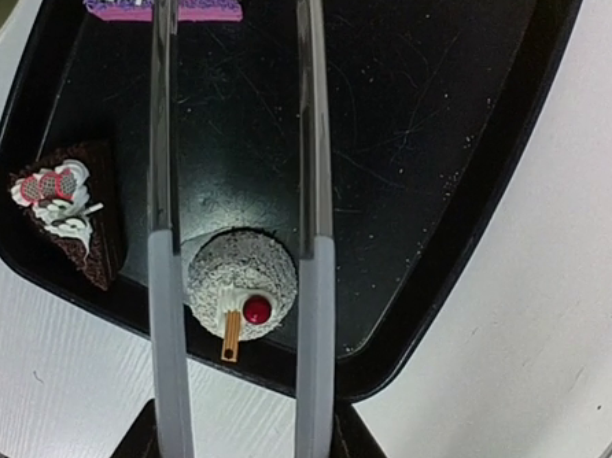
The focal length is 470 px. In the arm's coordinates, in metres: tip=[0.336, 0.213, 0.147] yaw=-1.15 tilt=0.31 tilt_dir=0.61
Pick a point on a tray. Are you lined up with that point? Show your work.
Tray: pixel (445, 55)
Going straight down, the gripper lands at: (265, 242)
Offset right in the image ≈ 0.092 m
Offset up in the image ≈ 0.093 m
Image right, in the arm's axes = (cos(yaw), sin(yaw)) = (cos(-1.15), sin(-1.15)) = (0.408, -0.913)
Image up, in the arm's axes = (-sin(yaw), cos(yaw)) = (0.913, 0.408)
Move = offset right · image right + offset up · image up = 0.092 · (0.408, -0.913) + 0.093 · (0.913, 0.408) = (0.122, -0.046) m
New position = tip + move = (0.336, 0.213) + (0.122, -0.046) = (0.458, 0.167) m
Length of the move = √(0.122² + (-0.046)²) = 0.130 m
Lined up (within 0.02 m)? 0.130 ≥ 0.02, so no
